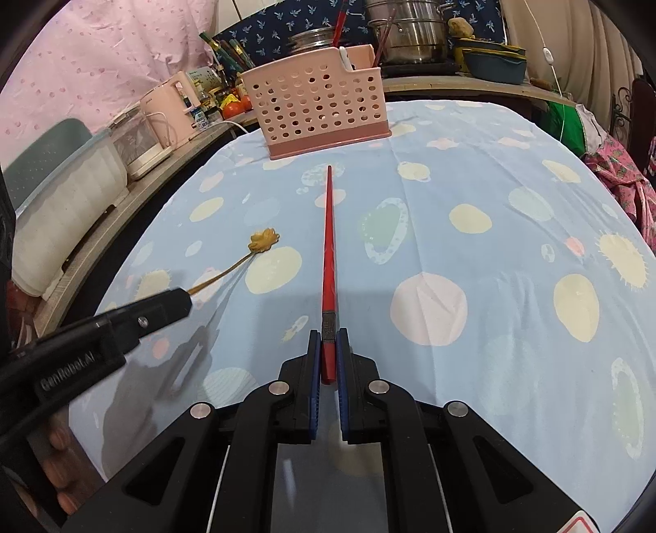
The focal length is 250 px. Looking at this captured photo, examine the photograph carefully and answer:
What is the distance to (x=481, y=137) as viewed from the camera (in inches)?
10.28

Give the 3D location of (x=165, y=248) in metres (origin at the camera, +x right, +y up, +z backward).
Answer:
(-0.204, 0.034, -0.268)

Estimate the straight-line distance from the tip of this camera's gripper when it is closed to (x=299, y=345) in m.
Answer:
0.024

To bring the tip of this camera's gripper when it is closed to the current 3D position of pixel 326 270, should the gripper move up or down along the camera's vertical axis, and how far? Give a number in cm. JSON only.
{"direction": "up", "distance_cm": 4.0}

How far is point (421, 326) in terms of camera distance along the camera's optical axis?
0.131 m

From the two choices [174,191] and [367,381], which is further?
[174,191]

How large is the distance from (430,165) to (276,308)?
0.678 feet

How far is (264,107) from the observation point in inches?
11.43

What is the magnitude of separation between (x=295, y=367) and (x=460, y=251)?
0.428ft

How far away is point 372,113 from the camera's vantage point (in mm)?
299

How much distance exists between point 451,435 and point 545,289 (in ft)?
0.413

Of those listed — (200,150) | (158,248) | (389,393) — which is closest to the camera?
(389,393)

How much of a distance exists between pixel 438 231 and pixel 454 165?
11.1 centimetres

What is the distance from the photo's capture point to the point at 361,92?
0.900 feet

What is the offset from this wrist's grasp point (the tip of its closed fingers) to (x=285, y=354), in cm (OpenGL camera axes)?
(-2.7, -0.9, -1.2)

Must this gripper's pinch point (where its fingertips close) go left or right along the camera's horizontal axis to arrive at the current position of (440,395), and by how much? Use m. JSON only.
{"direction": "right", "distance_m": 0.052}

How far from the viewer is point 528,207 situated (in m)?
0.163

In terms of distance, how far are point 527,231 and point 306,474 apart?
0.213m

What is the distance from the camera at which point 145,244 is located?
30.1cm

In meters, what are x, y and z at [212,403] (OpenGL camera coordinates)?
(-0.072, -0.078, -0.130)

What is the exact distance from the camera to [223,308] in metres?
0.178

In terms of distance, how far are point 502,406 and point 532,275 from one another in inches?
3.47

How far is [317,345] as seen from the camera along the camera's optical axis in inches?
4.21

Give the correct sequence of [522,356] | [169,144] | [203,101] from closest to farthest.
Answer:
[522,356] < [169,144] < [203,101]

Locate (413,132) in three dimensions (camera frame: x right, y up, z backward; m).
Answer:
(0.119, 0.204, -0.306)

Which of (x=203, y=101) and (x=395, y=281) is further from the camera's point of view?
(x=203, y=101)

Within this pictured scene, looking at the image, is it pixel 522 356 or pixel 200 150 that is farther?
pixel 200 150
